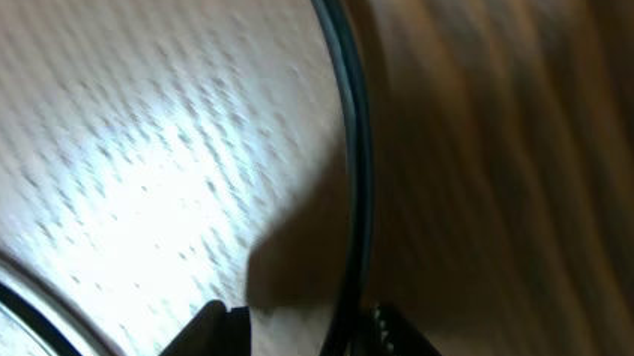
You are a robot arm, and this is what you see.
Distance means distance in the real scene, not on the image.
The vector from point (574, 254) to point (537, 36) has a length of 4.2 centimetres.
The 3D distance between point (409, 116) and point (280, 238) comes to 3.5 centimetres.
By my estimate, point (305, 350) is 10.8 centimetres from the camera.
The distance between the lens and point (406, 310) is 10.2 centimetres.
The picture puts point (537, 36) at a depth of 8.5 centimetres.
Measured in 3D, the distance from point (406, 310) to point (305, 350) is 2.4 centimetres.
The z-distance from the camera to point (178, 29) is 8.9 centimetres.
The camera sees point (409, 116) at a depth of 9.0 centimetres.
